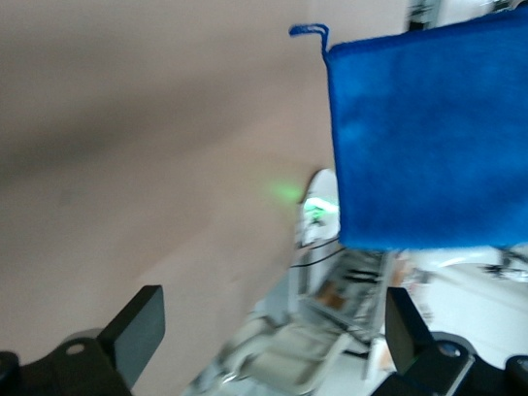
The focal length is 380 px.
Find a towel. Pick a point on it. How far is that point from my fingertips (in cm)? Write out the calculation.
Where the fingertips would meet: pixel (274, 309), depth ≈ 16.4 cm
Towel: pixel (455, 121), depth ≈ 24.6 cm
Forward = object depth − fingertip depth = 24.6 − 16.4 = 8.2 cm
Right of the fingertips ≈ 11.4 cm
Down from the fingertips ≈ -9.2 cm
Total distance = √(forward² + right² + down²) = √(8.2² + 11.4² + (-9.2)²) = 16.8 cm
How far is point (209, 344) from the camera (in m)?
0.789
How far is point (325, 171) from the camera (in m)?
1.073
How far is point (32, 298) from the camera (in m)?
0.430
